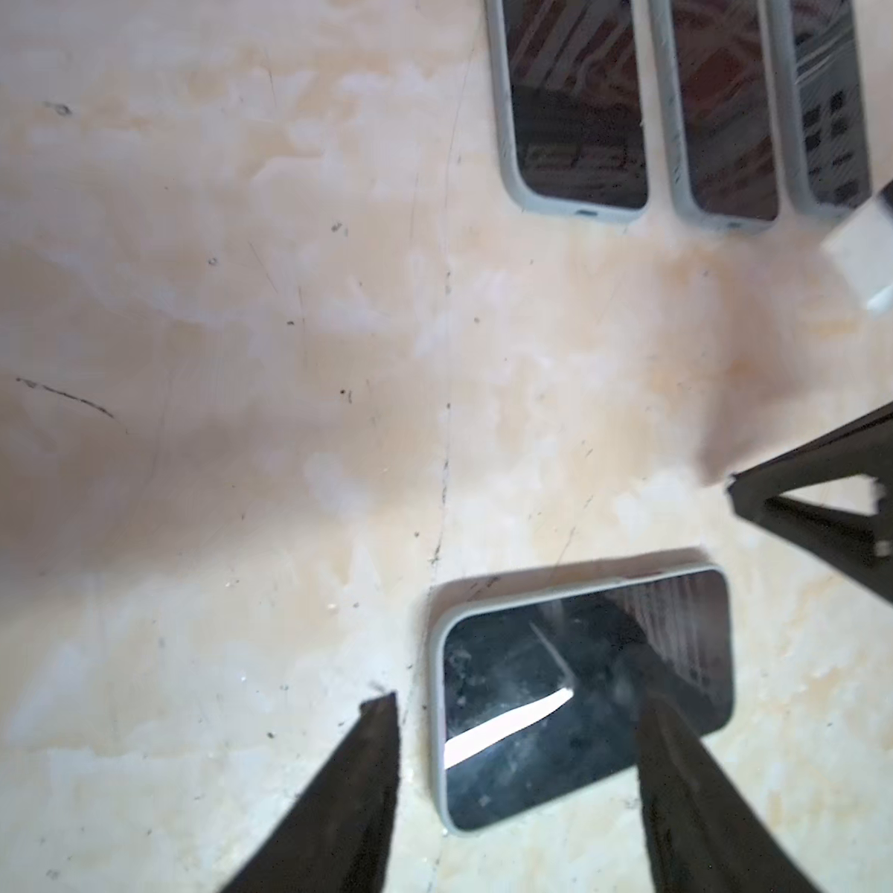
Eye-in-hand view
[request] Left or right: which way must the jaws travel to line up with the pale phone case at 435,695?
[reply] Left.
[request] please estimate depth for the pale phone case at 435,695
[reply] 7.0 inches.
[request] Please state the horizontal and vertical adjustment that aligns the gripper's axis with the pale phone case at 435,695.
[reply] Left 1.1 inches and down 2.6 inches.
